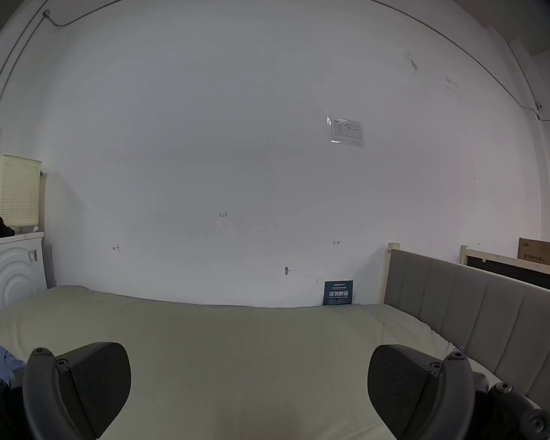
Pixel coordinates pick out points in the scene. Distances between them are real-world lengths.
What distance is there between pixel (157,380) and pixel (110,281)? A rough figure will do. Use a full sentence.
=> The 3D distance between pixel (157,380) and pixel (110,281) comes to 0.90 m.
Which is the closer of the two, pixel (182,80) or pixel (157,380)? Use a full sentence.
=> When pixel (182,80) and pixel (157,380) are compared by distance to the camera, the closer is pixel (157,380).
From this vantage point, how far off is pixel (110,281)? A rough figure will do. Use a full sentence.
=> Looking through the camera, pixel (110,281) is about 0.98 m away.
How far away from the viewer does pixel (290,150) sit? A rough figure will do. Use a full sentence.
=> The camera is separated from pixel (290,150) by 1.12 m.
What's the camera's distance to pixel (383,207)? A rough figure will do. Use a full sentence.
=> In camera coordinates, pixel (383,207) has a depth of 1.19 m.
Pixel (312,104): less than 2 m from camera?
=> yes
